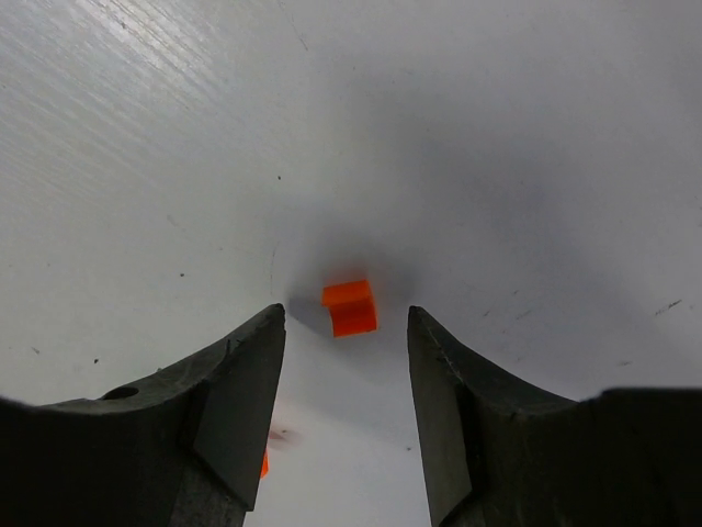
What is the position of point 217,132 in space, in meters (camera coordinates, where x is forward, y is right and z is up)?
(0.122, -0.040, 0.037)

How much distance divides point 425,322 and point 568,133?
6.7cm

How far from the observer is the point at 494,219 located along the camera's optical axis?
0.135 meters

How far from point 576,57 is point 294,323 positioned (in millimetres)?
121

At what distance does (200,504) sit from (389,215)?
9.1 cm

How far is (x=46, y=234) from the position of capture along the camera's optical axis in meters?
0.140

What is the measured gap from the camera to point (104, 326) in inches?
6.37

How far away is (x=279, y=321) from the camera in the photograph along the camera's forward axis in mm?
137

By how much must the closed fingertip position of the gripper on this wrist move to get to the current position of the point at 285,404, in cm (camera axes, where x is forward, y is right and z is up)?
(3.5, -2.6, -4.3)

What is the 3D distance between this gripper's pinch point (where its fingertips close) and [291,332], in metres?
0.025

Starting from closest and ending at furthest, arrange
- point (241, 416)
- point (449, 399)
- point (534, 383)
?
point (449, 399)
point (241, 416)
point (534, 383)

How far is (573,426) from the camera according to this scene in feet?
0.124

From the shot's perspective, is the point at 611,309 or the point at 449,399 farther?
the point at 611,309

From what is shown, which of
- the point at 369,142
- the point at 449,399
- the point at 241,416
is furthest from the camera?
the point at 369,142

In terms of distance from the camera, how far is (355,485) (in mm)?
217

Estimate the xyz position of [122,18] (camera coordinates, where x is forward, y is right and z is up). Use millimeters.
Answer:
(106, -59, 61)

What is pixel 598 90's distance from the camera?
0.114 m

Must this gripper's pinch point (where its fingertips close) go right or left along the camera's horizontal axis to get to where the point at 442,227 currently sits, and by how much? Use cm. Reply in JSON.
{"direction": "right", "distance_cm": 3.2}

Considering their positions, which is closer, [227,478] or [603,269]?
[227,478]

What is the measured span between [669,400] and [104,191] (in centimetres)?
14.6

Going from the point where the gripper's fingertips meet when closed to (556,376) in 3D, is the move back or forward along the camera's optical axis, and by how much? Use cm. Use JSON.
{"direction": "forward", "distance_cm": 2.4}

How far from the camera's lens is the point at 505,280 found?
148 mm

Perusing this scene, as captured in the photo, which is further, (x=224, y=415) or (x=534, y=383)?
(x=534, y=383)

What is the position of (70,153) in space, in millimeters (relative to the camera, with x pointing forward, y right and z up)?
(125, -85, 32)

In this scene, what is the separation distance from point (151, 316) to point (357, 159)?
0.097 metres

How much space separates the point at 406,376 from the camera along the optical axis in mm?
174

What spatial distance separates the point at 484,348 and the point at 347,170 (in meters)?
0.088
